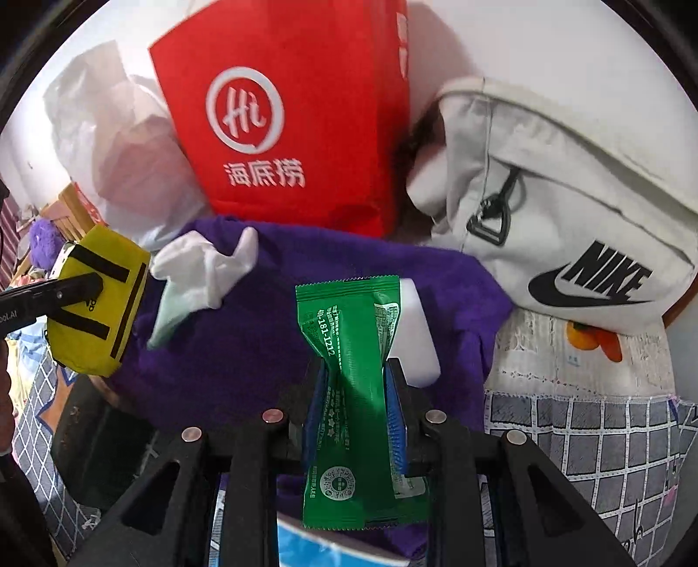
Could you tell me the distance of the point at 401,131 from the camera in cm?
20.8

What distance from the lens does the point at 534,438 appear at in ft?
0.475

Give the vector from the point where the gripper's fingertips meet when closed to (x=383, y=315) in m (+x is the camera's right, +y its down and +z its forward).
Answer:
(0.013, -0.027, 0.001)

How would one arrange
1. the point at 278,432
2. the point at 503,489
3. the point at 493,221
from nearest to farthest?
the point at 503,489, the point at 278,432, the point at 493,221

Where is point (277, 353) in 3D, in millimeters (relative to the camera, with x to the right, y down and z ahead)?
(-62, 45, 206)

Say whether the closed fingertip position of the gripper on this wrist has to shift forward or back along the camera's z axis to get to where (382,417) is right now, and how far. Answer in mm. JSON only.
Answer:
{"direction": "back", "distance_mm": 25}

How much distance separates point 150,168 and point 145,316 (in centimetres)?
18.1

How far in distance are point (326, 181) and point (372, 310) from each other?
13.5 cm

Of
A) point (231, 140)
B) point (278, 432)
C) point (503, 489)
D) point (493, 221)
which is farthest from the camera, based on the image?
point (231, 140)

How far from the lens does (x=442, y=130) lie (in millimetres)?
192

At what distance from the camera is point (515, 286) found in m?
0.195

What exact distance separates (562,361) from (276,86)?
324mm

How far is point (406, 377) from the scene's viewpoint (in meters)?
0.160

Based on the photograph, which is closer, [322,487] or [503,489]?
[503,489]

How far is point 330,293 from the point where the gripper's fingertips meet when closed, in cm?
4.1

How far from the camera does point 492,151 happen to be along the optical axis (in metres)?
0.154

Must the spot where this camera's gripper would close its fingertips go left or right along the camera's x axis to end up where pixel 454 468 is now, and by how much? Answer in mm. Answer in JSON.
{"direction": "right", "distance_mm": 24}

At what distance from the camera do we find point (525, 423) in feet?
0.503

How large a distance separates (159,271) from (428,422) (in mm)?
263

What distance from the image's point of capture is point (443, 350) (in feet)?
0.588

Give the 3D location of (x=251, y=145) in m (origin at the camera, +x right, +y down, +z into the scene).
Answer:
(-0.092, -0.135, 0.199)

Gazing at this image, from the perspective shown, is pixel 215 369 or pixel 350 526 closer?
pixel 350 526

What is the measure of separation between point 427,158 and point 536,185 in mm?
100

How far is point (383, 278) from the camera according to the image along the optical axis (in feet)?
0.454

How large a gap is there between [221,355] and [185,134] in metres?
0.236

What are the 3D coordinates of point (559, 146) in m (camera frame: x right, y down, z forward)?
(0.140, -0.103, 0.121)

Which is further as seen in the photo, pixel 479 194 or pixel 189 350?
pixel 189 350
